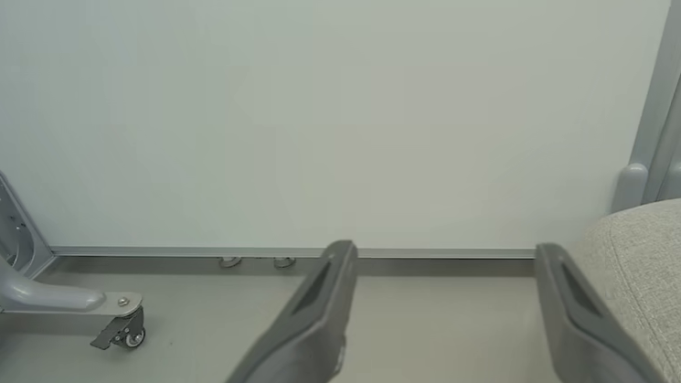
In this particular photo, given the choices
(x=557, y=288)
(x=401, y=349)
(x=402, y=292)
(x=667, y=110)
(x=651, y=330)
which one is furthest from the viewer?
(x=402, y=292)

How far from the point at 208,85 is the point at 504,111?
15.01 inches

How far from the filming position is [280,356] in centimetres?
8.0

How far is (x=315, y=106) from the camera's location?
61.1 centimetres

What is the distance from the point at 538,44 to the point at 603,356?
0.53 metres

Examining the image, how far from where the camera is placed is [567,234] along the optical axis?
2.093 ft

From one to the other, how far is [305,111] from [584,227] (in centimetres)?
43.9

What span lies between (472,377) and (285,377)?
1.894 ft

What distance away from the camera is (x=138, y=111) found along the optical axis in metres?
0.67

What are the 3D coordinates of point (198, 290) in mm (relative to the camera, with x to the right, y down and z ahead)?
(-238, 171, 820)

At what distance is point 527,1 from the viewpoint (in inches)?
19.28

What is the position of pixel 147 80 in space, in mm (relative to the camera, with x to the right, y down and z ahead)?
(-242, -141, 639)

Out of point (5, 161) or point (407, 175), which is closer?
point (407, 175)

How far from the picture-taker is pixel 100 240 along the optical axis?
2.688ft

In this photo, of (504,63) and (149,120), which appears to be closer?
(504,63)

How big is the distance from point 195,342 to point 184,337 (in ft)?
0.08

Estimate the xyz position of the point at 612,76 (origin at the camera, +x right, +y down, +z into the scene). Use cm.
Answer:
(33.3, -14.4, 50.9)

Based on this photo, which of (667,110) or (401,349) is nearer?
(667,110)

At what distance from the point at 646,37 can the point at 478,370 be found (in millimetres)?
476

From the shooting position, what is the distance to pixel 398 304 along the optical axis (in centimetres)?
71.1

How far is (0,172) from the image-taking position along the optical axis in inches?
30.30

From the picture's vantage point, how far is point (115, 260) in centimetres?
92.4

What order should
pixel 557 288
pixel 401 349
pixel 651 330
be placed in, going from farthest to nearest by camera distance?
pixel 401 349, pixel 651 330, pixel 557 288
